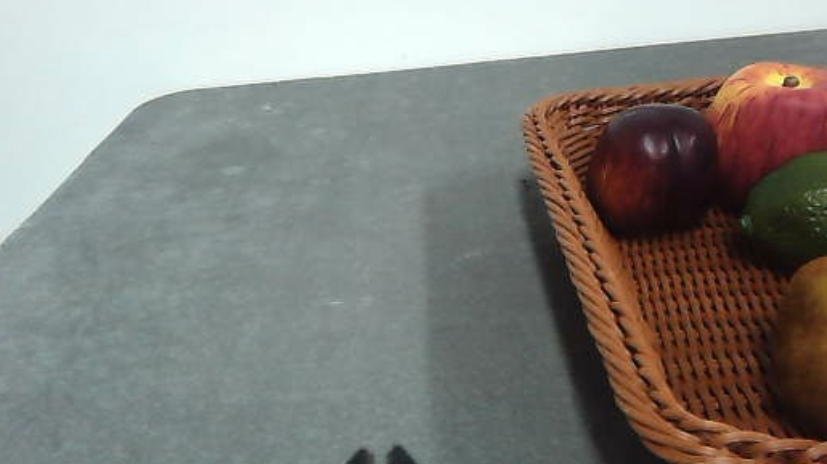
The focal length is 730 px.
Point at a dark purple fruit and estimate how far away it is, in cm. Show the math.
Location: (654, 167)
Edge pixels: (651, 105), (651, 233)
Apparent span = 233 − 105 = 128 px
Physical span ≈ 6.2 cm
Depth = focal length × physical span / apparent span = 730 × 6.2 / 128 = 35.4 cm
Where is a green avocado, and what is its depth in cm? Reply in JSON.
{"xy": [819, 204], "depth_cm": 30.6}
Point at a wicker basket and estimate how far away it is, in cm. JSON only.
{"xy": [659, 392], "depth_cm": 20.9}
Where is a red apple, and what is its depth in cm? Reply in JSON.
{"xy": [787, 108], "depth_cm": 33.9}
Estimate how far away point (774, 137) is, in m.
0.342
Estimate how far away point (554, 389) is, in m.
0.301
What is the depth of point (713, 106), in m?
0.371
